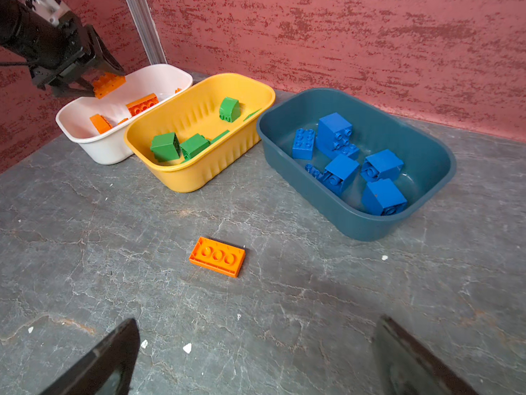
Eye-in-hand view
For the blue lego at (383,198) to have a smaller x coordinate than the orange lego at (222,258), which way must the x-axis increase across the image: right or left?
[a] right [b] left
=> [b] left
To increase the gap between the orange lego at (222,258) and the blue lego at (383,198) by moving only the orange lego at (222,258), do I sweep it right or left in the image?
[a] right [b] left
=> [b] left
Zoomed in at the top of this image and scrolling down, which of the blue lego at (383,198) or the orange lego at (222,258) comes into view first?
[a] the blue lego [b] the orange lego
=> [a] the blue lego
